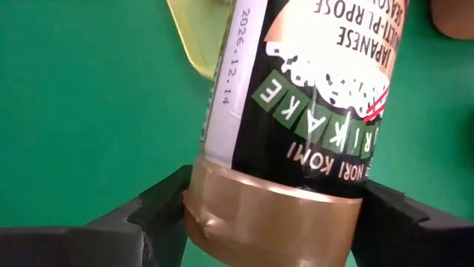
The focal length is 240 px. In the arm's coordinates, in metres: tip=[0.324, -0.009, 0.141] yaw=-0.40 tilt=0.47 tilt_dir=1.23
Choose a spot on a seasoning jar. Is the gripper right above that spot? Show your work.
Seasoning jar: at (311, 88)
Spot straight below the gripper: (263, 175)
Error right in the picture ≈ 0.010 m
Error up in the picture ≈ 0.026 m
Picture right, in the arm's axes = (cos(yaw), sin(yaw)) = (cos(-0.40), sin(-0.40)) = (0.921, -0.389)
Picture up, in the arm's axes = (-sin(yaw), cos(yaw)) = (0.389, 0.921)
Move = error right × picture right + error up × picture up = 0.010 × (0.921, -0.389) + 0.026 × (0.389, 0.921) = (0.019, 0.020) m
Target = tip + move = (0.324, -0.009) + (0.019, 0.020) = (0.343, 0.011) m
Length of the move = √(0.019² + 0.020²) = 0.028 m
Lined up (within 0.02 m)? 0.028 ≥ 0.02, so no
